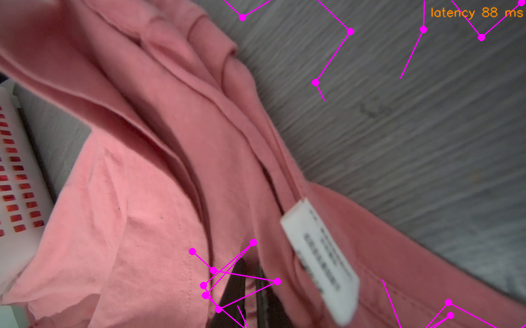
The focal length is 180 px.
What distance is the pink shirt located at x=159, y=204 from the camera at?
Around 4.3 in.
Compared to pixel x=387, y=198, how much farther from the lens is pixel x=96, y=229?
Something like 3.1 in.
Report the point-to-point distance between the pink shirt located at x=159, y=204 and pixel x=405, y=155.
About 4.8 in.
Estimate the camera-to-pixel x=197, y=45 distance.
It's roughly 3.2 in from the lens.
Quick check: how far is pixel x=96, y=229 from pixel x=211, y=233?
Looks like 4.4 in.
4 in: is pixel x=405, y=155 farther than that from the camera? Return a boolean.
false
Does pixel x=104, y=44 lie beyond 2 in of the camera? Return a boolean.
true
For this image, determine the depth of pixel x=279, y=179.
3.2 in from the camera.
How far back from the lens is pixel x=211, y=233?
Looks like 4.0 in.
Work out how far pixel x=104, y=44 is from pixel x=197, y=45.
approx 1.6 in
